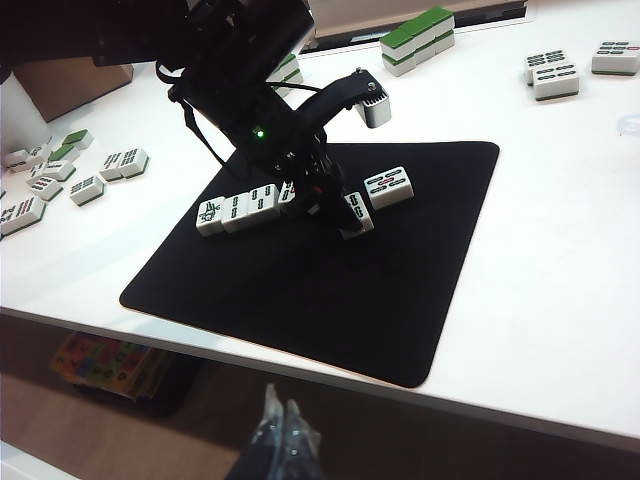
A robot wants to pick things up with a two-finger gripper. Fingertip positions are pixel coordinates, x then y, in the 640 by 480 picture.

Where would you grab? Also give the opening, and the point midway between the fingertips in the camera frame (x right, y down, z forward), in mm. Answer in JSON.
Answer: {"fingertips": [[519, 87], [581, 72]], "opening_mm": 66, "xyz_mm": [259, -183, 527]}

